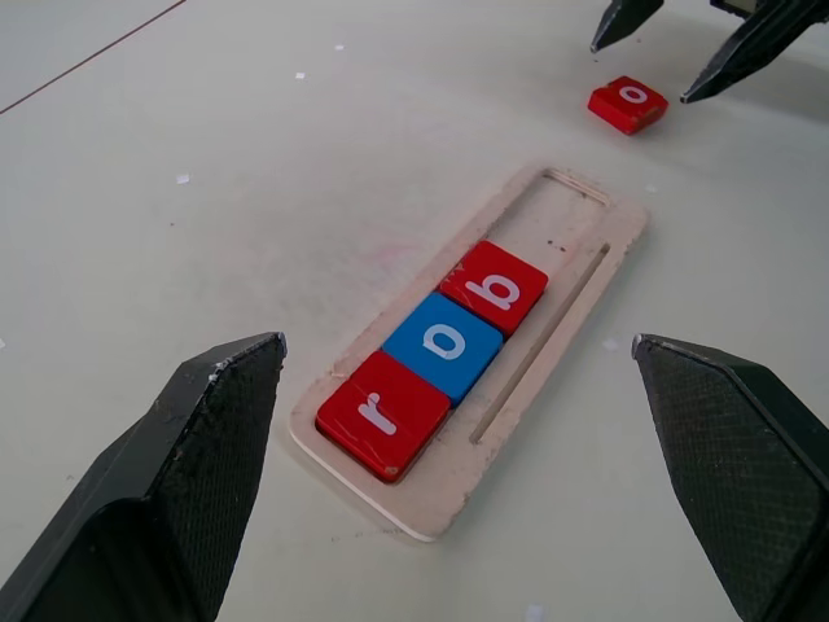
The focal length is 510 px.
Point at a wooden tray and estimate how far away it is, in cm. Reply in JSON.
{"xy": [548, 217], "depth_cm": 22.1}
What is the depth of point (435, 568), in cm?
14.1
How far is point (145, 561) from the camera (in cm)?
5.8
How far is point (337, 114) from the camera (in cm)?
25.1
